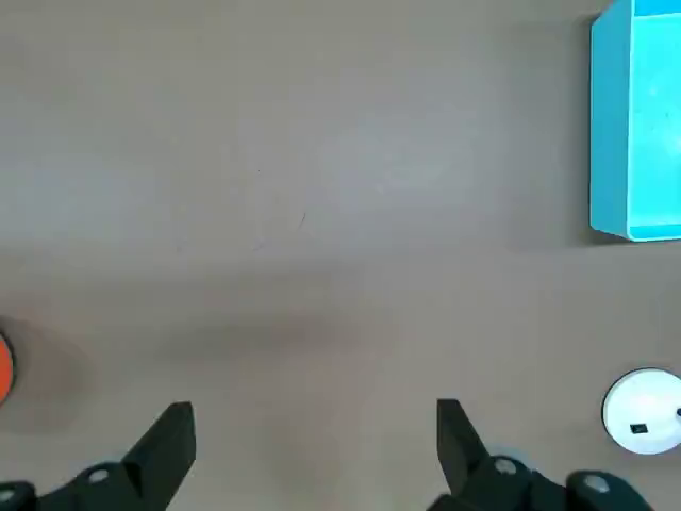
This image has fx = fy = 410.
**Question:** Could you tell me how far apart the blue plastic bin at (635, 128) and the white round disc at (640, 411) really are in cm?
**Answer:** 43.8

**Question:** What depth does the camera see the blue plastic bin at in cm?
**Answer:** 59.9

